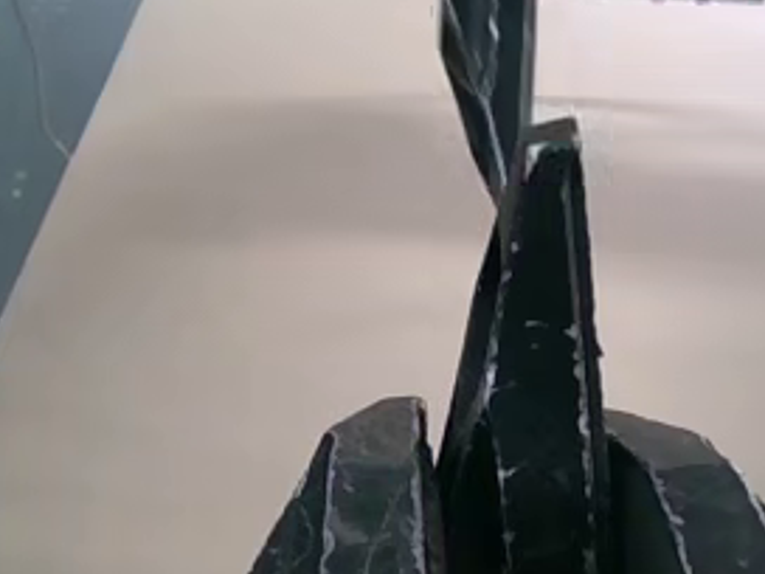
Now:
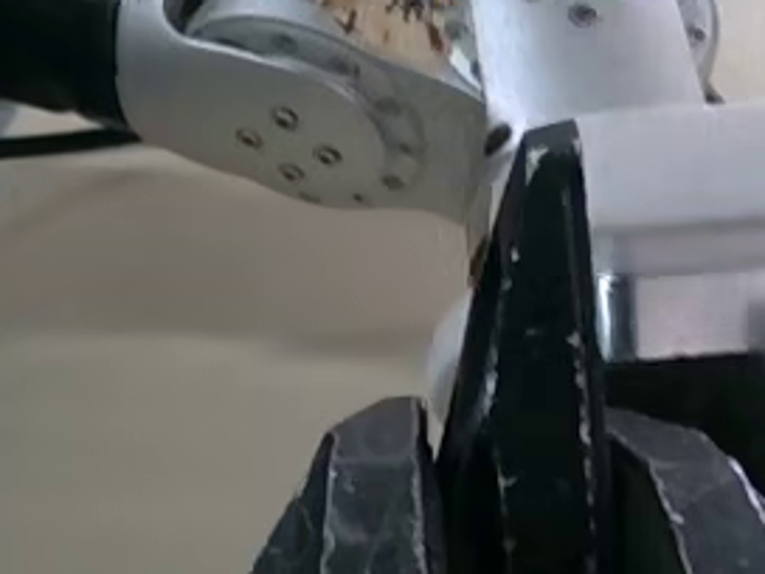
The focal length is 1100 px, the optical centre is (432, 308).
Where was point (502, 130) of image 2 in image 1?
hidden
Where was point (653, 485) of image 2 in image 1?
on the gripper
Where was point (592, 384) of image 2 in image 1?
on the gripper
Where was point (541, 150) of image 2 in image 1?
on the gripper
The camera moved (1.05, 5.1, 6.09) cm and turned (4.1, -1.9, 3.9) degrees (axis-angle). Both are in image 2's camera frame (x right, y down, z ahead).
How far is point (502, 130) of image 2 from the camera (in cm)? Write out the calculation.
In image 1: hidden, so can't triangulate
Depth by eye: about 19.4 cm
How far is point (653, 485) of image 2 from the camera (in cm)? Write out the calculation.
In image 1: it moves with the camera, so can't triangulate
Depth by eye: about 7.7 cm
